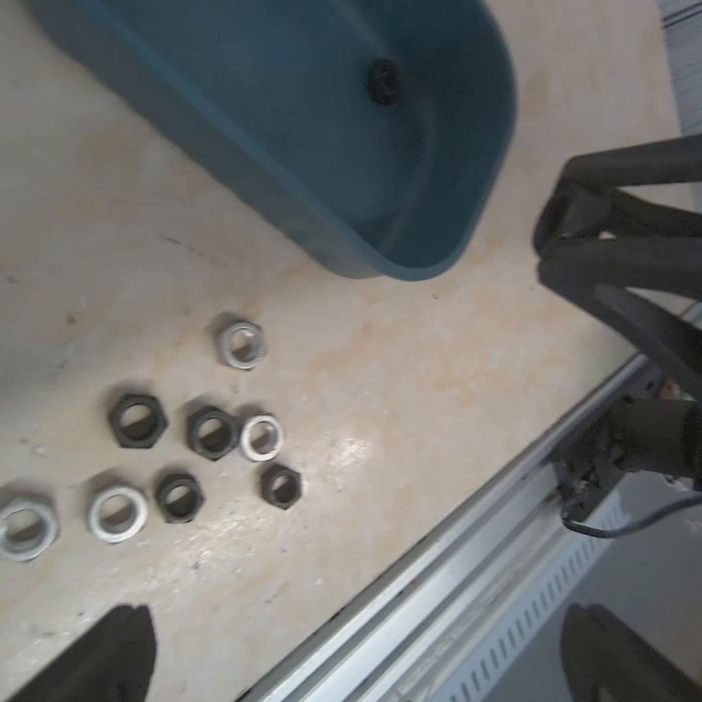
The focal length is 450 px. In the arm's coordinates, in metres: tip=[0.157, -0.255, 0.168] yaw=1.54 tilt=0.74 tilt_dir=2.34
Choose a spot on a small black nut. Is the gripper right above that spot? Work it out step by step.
Small black nut: pixel (180, 497)
Going straight down, the gripper lands at: (185, 485)
Offset right in the picture ≈ 0.000 m
Offset up in the picture ≈ -0.007 m
Picture right, in the arm's axes = (cos(yaw), sin(yaw)) = (cos(1.54), sin(1.54)) = (0.031, 1.000)
Picture up, in the arm's axes = (-sin(yaw), cos(yaw)) = (-1.000, 0.031)
Move = offset right * picture right + offset up * picture up = 0.000 * (0.031, 1.000) + (-0.007) * (-1.000, 0.031) = (0.007, 0.000) m
Target = tip + move = (0.157, -0.255) + (0.007, 0.000) = (0.164, -0.255) m
Length of the move = sqrt(0.007^2 + 0.000^2) = 0.007 m
Lined up (within 0.02 m)? 0.007 < 0.02, so yes
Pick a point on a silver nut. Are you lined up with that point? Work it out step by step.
Silver nut: pixel (21, 525)
Going straight down, the gripper lands at: (185, 485)
Offset right in the picture ≈ -0.066 m
Offset up in the picture ≈ -0.010 m
Picture right, in the arm's axes = (cos(yaw), sin(yaw)) = (cos(1.54), sin(1.54)) = (0.031, 1.000)
Picture up, in the arm's axes = (-sin(yaw), cos(yaw)) = (-1.000, 0.031)
Move = offset right * picture right + offset up * picture up = -0.066 * (0.031, 1.000) + (-0.010) * (-1.000, 0.031) = (0.008, -0.066) m
Target = tip + move = (0.157, -0.255) + (0.008, -0.066) = (0.165, -0.321) m
Length of the move = sqrt(0.008^2 + (-0.066)^2) = 0.066 m
Lined up (within 0.02 m)? 0.066 >= 0.02, so no
